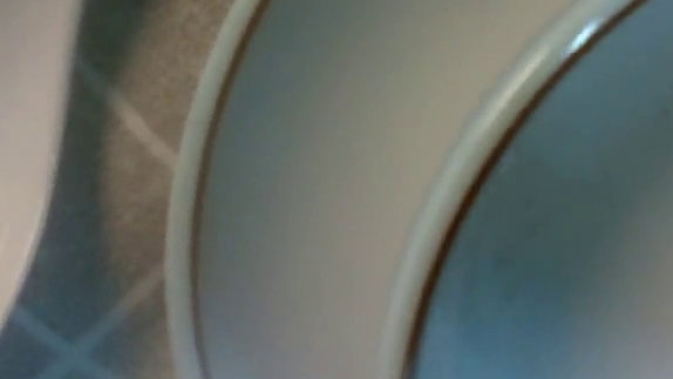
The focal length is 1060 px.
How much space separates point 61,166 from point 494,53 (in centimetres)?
7.1

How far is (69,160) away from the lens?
17.2cm

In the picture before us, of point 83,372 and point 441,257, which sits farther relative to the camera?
point 83,372

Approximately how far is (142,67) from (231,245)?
0.031 m

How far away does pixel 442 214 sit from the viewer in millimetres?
160

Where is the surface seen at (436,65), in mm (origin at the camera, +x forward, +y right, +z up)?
(157, 15, 18)

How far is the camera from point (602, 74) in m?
0.150

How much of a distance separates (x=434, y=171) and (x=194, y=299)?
0.137 ft

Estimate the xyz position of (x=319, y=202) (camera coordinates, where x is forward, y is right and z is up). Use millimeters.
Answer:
(164, -3, -2)

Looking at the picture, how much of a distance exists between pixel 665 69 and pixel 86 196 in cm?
9.2

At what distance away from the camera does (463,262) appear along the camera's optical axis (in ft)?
0.526

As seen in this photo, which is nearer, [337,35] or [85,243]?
[337,35]

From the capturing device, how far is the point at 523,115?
0.153 m

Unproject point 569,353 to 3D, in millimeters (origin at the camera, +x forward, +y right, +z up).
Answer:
(165, 36, -26)

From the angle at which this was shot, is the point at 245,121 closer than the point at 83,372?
Yes

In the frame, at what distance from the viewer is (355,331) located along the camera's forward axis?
0.170 m

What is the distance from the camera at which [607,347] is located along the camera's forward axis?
165 millimetres

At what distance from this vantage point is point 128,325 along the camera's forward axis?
181mm

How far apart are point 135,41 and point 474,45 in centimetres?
5.2

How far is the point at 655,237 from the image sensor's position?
159 mm

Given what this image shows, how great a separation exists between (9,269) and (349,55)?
0.061 meters
